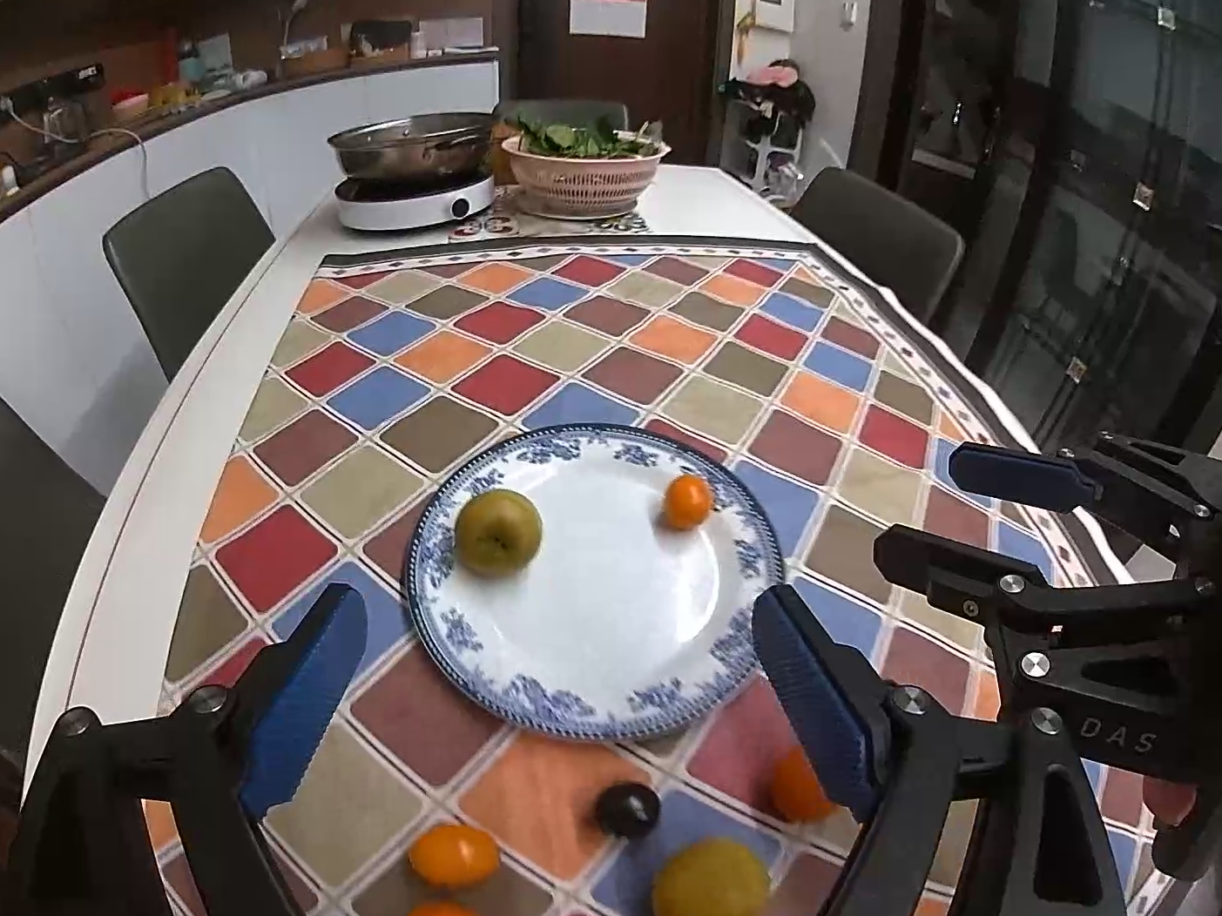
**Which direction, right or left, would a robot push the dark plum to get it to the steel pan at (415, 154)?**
left

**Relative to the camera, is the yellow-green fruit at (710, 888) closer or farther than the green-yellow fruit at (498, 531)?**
closer

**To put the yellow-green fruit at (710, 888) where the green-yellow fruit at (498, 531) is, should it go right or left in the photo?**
left

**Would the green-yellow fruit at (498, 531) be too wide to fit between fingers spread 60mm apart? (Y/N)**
N

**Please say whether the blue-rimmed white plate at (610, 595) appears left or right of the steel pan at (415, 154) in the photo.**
right

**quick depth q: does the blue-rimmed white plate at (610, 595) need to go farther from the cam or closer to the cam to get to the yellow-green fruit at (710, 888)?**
closer

